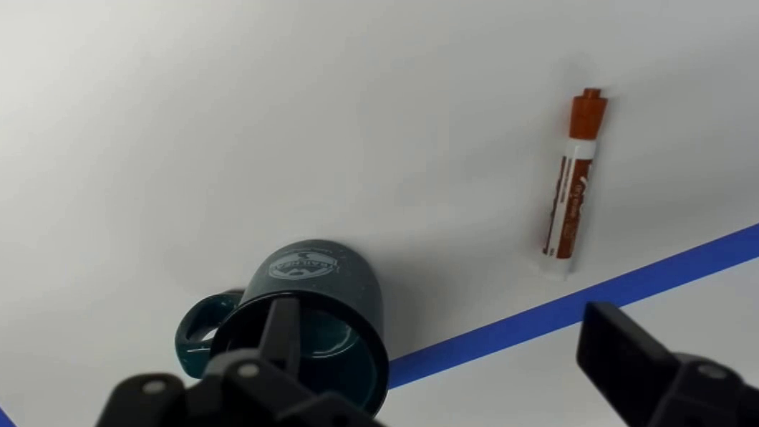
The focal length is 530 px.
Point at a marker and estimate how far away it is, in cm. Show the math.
Position in the image: (590, 104)
Edges: (551, 276), (592, 88)
Size in the image = √((592 - 551)² + (276 - 88)²) = 192 px
Real size ≈ 12.4 cm
Distance = focal length · real size / size in the image = 530 · 12.4 / 192 = 34.2 cm
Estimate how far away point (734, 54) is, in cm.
30.3
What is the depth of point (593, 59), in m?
0.31
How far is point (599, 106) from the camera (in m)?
0.31
